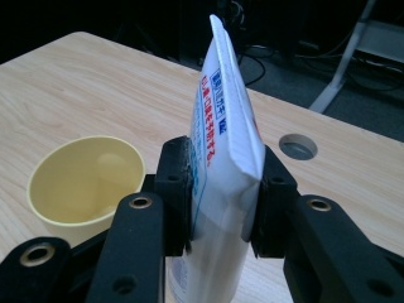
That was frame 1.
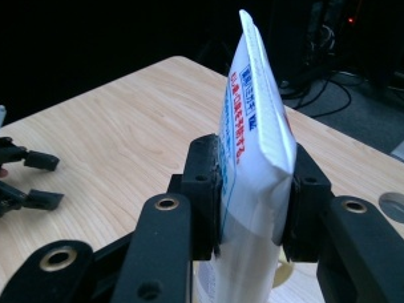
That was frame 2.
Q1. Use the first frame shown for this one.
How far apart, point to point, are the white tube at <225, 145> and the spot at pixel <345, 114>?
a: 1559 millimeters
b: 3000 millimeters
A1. a

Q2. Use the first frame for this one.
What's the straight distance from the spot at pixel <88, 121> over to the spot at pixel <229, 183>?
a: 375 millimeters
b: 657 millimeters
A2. a

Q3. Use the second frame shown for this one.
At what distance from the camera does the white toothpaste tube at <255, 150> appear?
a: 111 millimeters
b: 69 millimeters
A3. b

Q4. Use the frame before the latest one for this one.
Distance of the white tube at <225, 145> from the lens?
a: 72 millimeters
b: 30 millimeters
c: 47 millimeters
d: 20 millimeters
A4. a

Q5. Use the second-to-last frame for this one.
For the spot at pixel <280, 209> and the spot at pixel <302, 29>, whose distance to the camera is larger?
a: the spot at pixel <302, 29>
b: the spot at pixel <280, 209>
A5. a

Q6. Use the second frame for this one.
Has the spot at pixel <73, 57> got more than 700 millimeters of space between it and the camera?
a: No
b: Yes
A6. b

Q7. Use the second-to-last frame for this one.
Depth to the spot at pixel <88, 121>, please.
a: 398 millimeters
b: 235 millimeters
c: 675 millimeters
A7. a

